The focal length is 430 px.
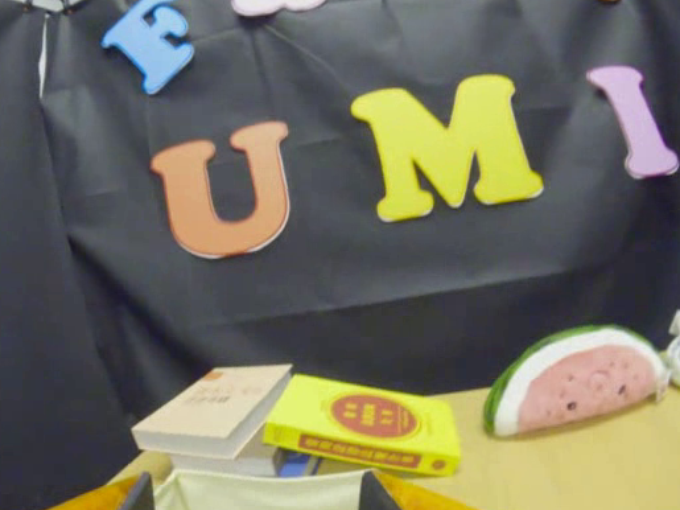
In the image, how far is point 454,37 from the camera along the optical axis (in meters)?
0.823

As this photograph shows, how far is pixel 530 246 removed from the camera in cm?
84.5

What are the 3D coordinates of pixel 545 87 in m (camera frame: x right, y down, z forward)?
(0.481, -0.436, 0.807)

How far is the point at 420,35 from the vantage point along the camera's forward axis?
0.833m

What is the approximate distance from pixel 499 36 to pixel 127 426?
4.743 ft

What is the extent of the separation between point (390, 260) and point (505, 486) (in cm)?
56.2

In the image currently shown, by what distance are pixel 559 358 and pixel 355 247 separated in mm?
486

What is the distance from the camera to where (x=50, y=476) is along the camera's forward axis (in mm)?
690

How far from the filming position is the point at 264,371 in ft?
2.402

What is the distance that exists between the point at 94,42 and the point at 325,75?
0.704m

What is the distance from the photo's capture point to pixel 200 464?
0.496 metres

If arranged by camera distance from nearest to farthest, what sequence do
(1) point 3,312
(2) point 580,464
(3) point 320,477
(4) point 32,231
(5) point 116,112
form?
(3) point 320,477
(2) point 580,464
(1) point 3,312
(4) point 32,231
(5) point 116,112

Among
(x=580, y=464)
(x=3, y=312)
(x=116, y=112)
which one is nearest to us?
(x=580, y=464)

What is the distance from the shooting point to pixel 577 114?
2.629 ft

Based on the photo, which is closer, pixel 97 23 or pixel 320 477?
pixel 320 477

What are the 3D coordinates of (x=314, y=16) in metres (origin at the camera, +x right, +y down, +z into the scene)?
(-0.029, -0.650, 0.856)

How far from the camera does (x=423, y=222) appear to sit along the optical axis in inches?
34.45

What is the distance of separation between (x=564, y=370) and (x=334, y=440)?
1.158ft

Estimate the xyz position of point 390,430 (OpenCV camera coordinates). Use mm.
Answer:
(75, 265, 525)

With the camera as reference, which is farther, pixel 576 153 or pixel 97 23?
pixel 97 23

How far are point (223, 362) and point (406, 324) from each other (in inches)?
16.66

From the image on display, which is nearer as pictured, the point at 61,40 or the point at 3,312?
the point at 3,312

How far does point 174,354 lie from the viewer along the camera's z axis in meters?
0.949
